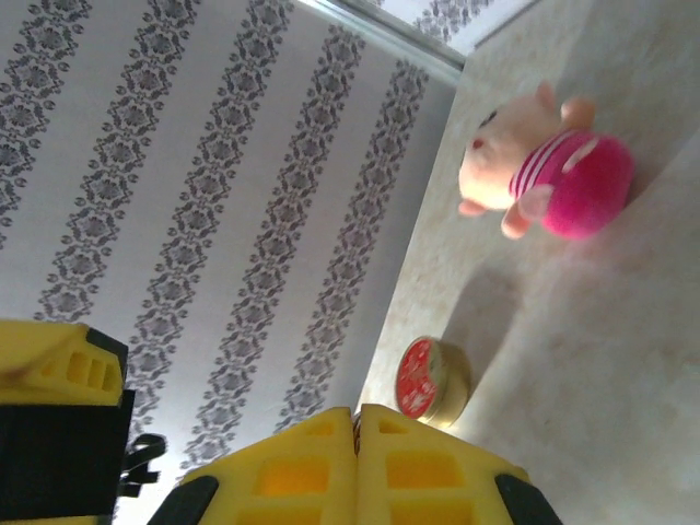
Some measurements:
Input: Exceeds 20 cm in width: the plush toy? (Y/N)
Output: N
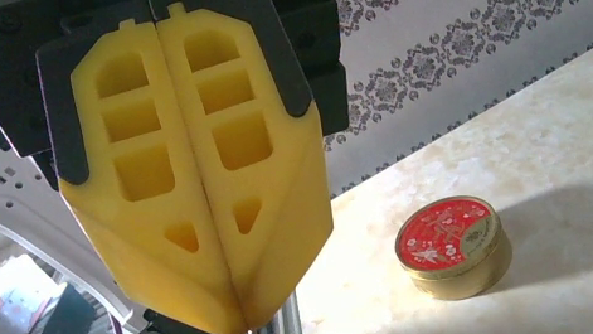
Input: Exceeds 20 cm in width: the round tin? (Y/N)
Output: N
